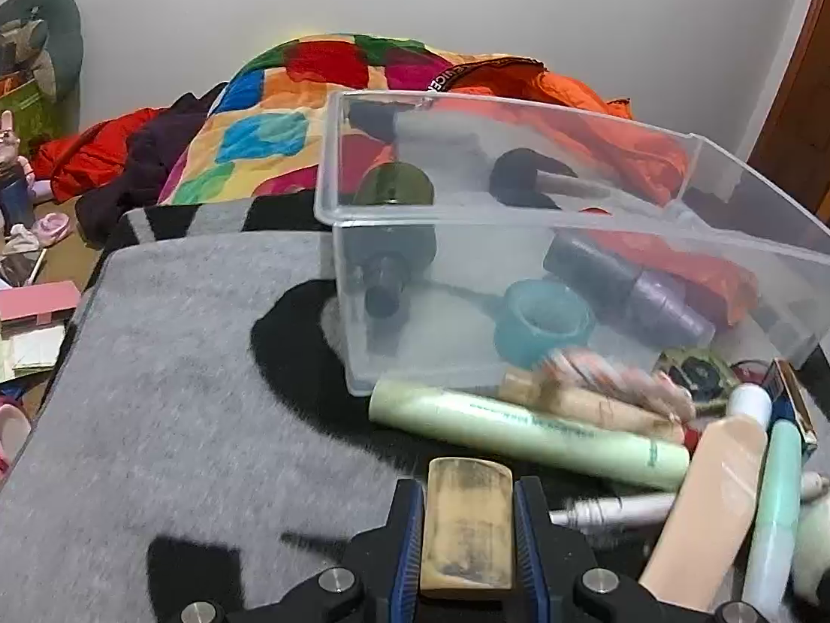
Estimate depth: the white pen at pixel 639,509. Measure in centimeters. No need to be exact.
13 cm

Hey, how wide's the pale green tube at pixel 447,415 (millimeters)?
15 mm

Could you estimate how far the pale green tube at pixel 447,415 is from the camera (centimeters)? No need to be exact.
14 cm

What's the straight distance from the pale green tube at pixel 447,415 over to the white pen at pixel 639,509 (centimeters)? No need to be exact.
7 cm

